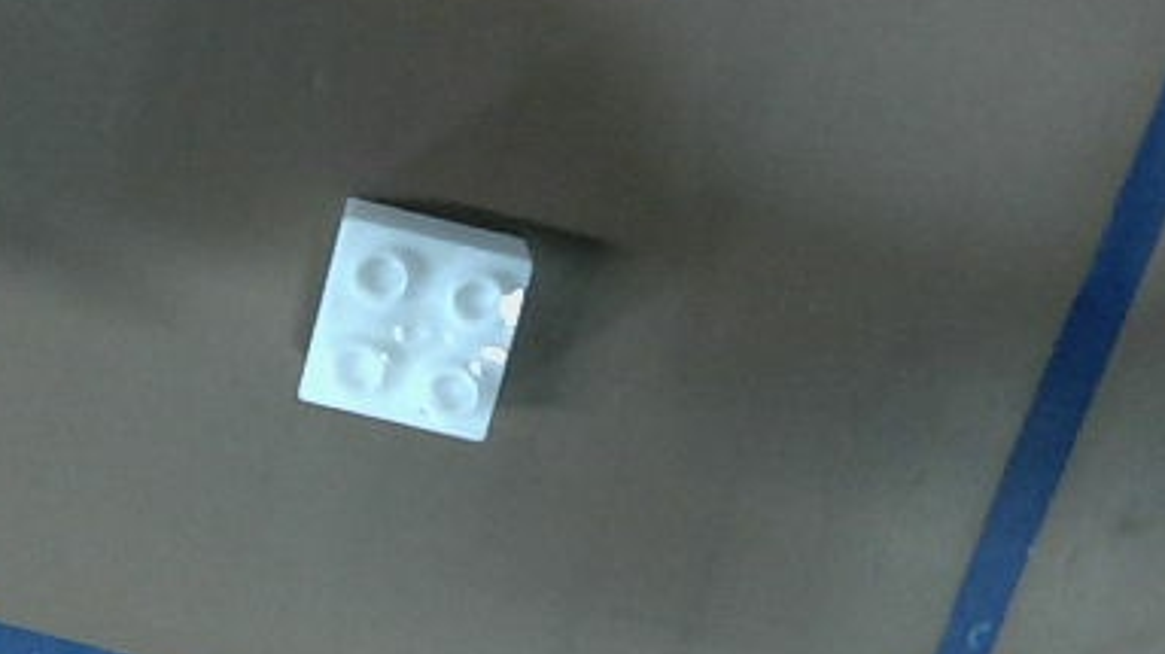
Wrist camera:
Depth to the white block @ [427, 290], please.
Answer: About 9.2 in from the camera.
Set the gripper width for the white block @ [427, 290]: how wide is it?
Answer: Around 1.2 in across.
